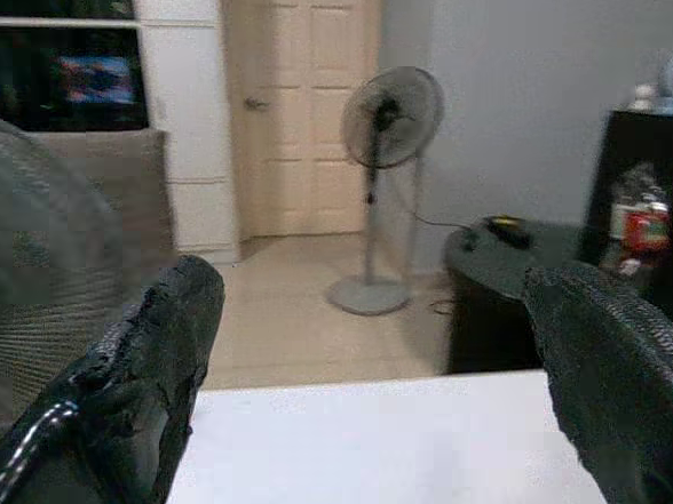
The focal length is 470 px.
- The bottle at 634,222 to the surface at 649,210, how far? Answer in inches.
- approximately 2.0 inches
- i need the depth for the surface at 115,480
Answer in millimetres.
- approximately 64 millimetres
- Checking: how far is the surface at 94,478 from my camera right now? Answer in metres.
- approximately 0.062 metres
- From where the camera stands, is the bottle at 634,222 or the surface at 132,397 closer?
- the surface at 132,397
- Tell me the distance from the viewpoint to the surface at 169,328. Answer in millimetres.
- approximately 74 millimetres
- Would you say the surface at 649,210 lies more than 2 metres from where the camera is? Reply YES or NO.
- NO
